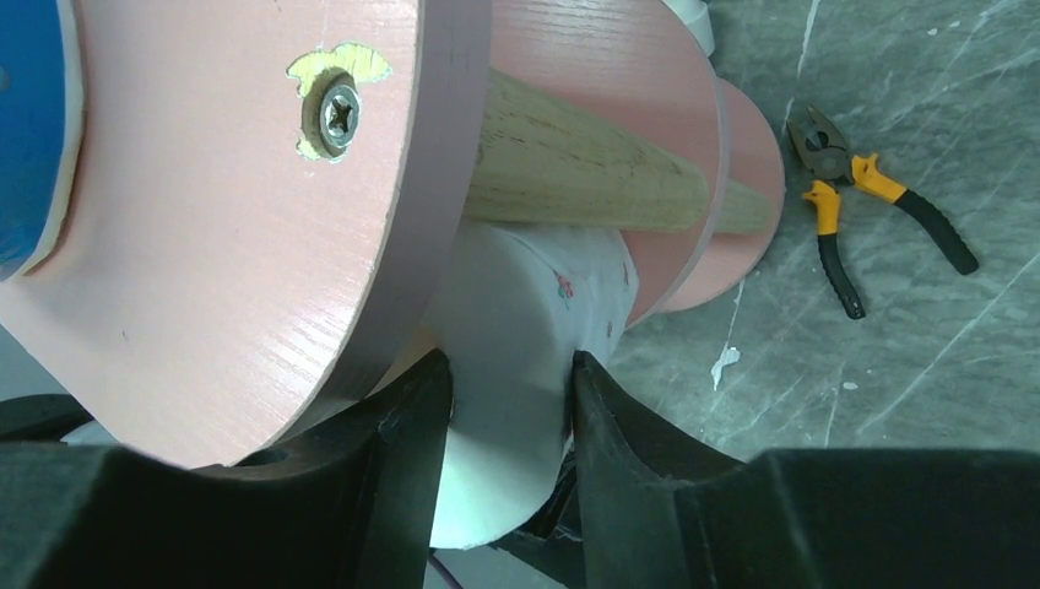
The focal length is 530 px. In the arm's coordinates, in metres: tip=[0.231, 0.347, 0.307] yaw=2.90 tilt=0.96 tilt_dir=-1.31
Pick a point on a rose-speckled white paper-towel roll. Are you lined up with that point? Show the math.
Rose-speckled white paper-towel roll: pixel (532, 301)
Spot straight below the gripper: (509, 358)
Gap right in the picture ≈ 0.016 m
Gap up in the picture ≈ 0.017 m
Picture right, in the arm's axes = (cos(yaw), sin(yaw)) = (cos(2.90), sin(2.90)) = (-0.971, 0.239)
Picture up, in the arm's axes = (-sin(yaw), cos(yaw)) = (-0.239, -0.971)
Move = gap right * picture right + gap up * picture up = 0.016 * (-0.971, 0.239) + 0.017 * (-0.239, -0.971) = (-0.020, -0.013) m
New position = tip + move = (0.231, 0.347) + (-0.020, -0.013) = (0.211, 0.334) m
Distance to move = sqrt((-0.020)^2 + (-0.013)^2) = 0.024 m
Lined up (within 0.02 m)? 0.024 >= 0.02, so no
